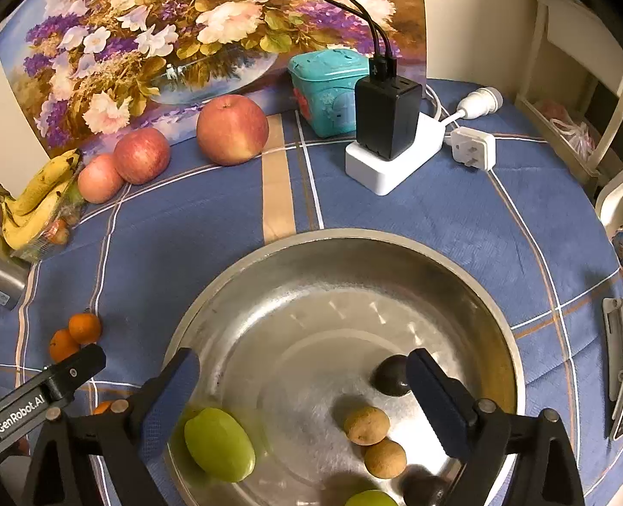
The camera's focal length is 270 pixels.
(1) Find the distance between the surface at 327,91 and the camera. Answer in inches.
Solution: 8.7 in
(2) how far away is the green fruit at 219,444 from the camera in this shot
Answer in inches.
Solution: 4.5 in
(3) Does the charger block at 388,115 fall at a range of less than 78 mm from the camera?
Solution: no
